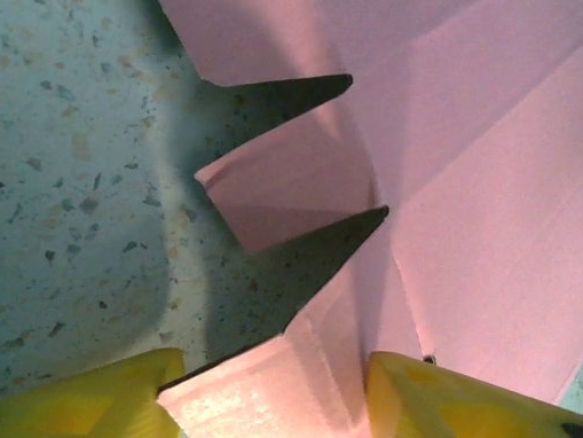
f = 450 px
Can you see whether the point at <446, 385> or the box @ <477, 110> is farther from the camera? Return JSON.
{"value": "box @ <477, 110>"}
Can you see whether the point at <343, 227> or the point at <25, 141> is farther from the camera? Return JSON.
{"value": "point at <343, 227>"}
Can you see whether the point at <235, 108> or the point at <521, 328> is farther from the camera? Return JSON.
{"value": "point at <521, 328>"}
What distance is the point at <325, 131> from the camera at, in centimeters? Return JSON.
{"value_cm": 8.3}
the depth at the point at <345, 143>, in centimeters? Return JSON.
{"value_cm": 8.5}
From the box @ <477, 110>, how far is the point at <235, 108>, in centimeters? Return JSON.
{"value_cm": 5.8}
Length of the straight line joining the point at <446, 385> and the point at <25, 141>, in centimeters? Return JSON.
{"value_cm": 8.5}
